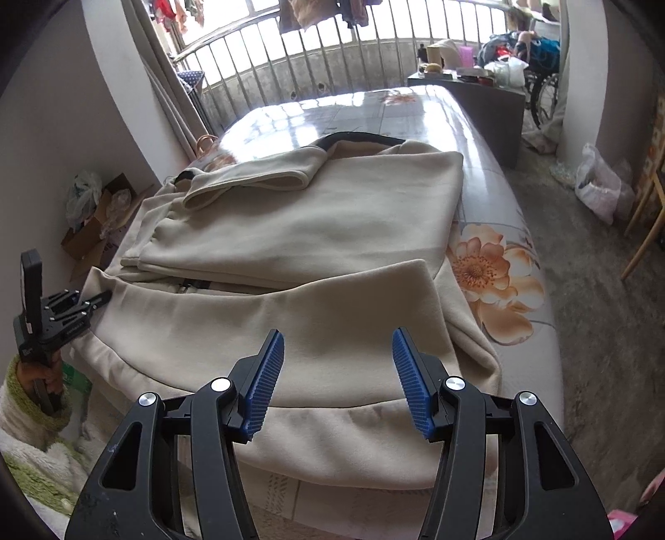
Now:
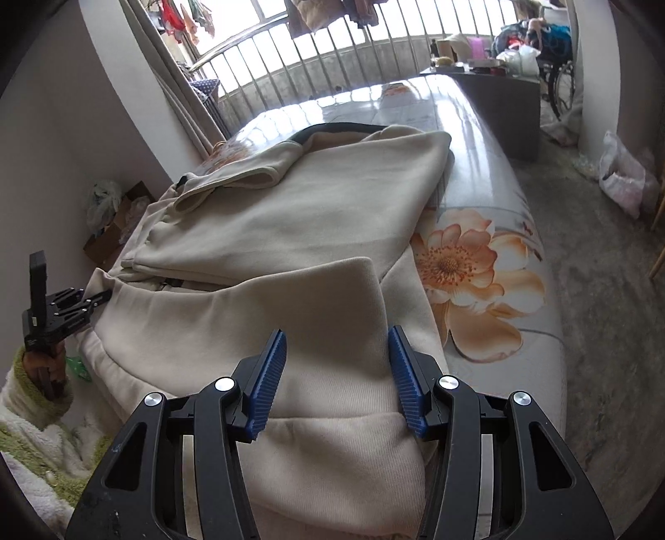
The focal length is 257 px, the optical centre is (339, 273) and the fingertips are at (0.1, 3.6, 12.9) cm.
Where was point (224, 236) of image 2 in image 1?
[261, 238]
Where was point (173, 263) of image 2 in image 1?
[199, 263]
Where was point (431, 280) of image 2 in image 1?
[463, 283]
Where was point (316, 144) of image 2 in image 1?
[338, 151]
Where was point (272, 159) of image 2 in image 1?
[297, 162]
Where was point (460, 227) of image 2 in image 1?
[480, 240]
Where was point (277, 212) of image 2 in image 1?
[321, 218]
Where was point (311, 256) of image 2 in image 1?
[368, 262]
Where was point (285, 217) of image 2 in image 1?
[333, 224]
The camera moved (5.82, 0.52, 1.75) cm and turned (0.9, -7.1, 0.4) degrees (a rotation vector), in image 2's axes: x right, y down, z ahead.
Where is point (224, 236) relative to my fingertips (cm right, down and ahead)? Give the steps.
Same point in image 1: (261, 238)
Lens distortion: too large to triangulate
Estimated depth ≈ 20.3 cm
Right of the camera ≈ -9.8 cm
Down from the camera ≈ -3.1 cm
Offset = (right, down, depth) − fingertips = (-9.8, -3.1, 20.3) − (0.1, 3.6, 12.9) = (-9.9, -6.7, 7.4) cm
Would the fingertips close on that exact spot? no
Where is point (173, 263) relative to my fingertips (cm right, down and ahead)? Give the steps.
Same point in image 1: (199, 263)
Lens distortion: too large to triangulate
Estimated depth ≈ 21.1 cm
Right of the camera ≈ -16.1 cm
Down from the camera ≈ -1.0 cm
Offset = (right, down, depth) − fingertips = (-16.1, -1.0, 21.1) − (0.1, 3.6, 12.9) = (-16.2, -4.6, 8.2) cm
Would the fingertips close on that exact spot? no
